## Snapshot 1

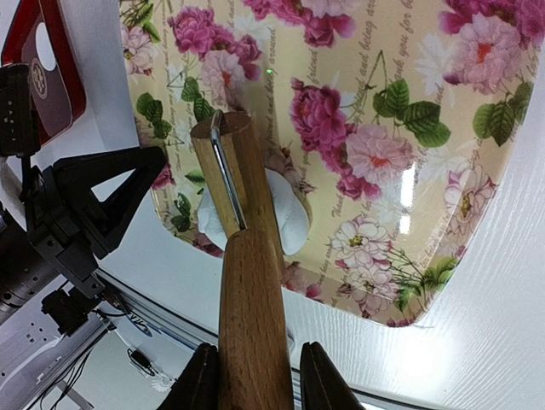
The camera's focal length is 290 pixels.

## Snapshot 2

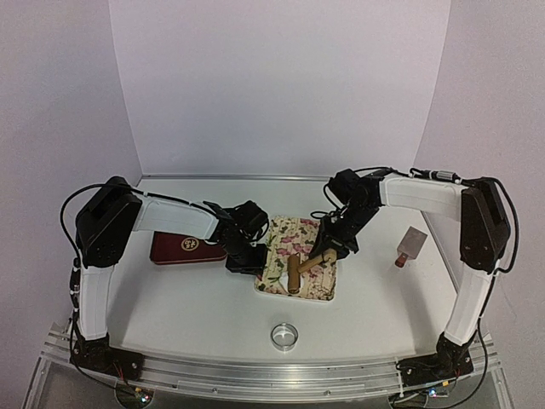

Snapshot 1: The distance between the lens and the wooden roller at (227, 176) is 12 cm.
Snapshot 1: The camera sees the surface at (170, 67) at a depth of 16 cm.
